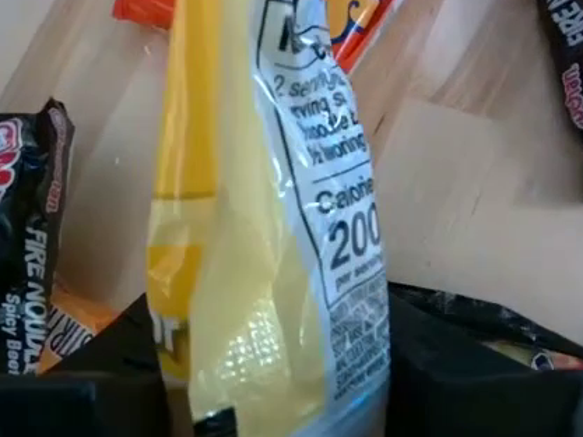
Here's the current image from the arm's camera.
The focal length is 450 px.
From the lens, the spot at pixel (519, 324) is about 6 in away.
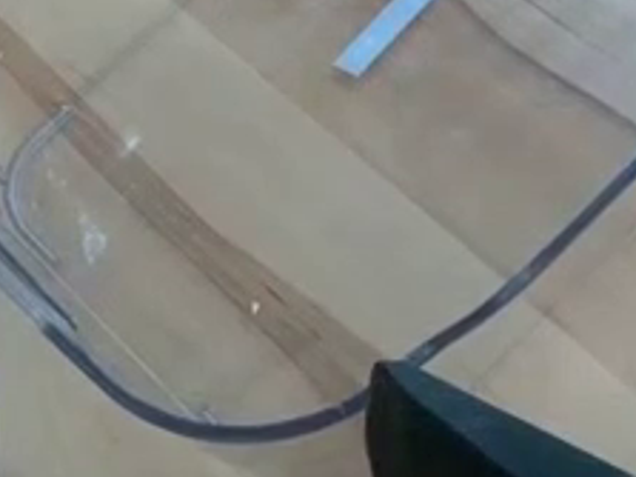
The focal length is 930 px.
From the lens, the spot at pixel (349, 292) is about 10 in away.
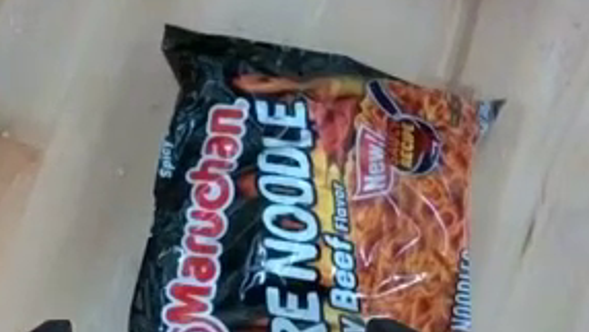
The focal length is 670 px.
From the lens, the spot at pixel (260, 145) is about 9 in away.
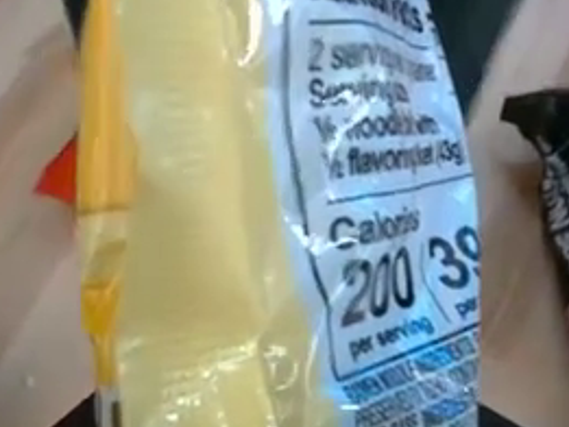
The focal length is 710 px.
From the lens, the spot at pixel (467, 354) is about 3 in away.
